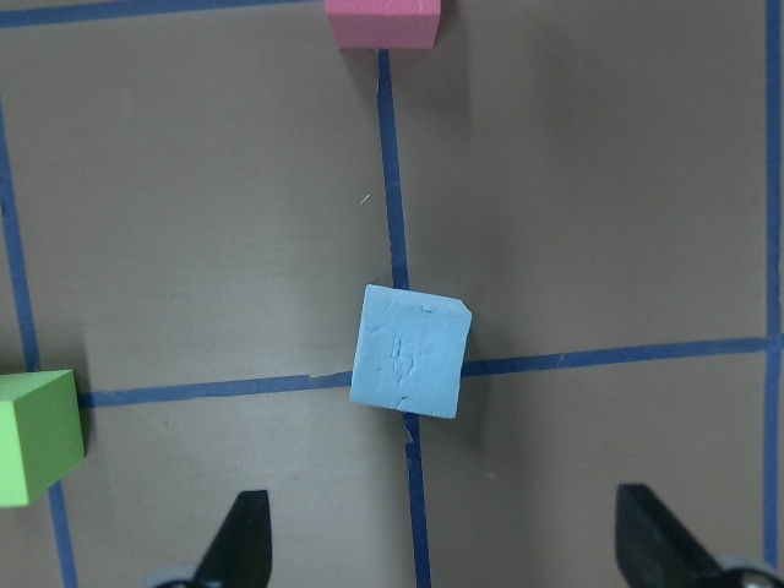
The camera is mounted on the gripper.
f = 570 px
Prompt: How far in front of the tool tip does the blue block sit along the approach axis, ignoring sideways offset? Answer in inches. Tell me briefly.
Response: Close to 5.7 inches.

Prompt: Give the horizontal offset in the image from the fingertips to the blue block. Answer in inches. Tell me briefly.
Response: 0.2 inches to the left, approximately.

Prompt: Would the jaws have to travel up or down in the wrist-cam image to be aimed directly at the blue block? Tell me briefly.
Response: Move up in the image.

